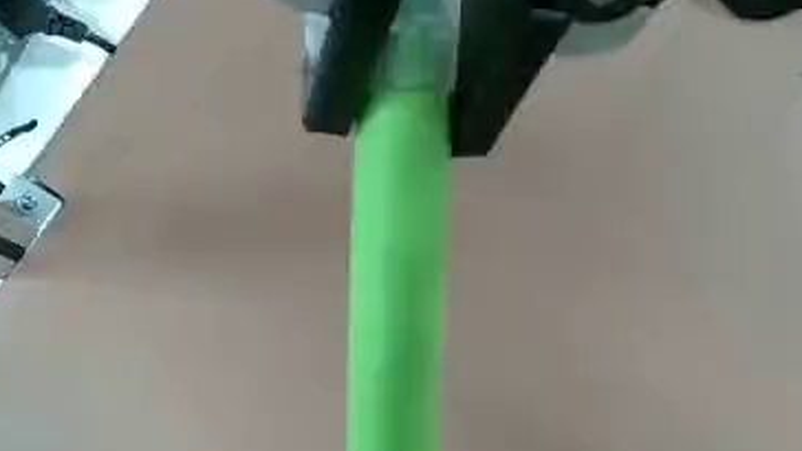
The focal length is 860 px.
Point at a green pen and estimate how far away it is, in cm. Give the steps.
Location: (402, 317)
Opposite edges: (349, 279), (444, 284)
Apparent size = sqrt((444 - 349)^2 + (284 - 279)^2) = 95 px
Actual size: about 1.4 cm
Distance = focal length * actual size / apparent size = 860 * 1.4 / 95 = 12.7 cm
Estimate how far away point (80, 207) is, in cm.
53.3
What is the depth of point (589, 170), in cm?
49.9
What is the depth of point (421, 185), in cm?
11.8
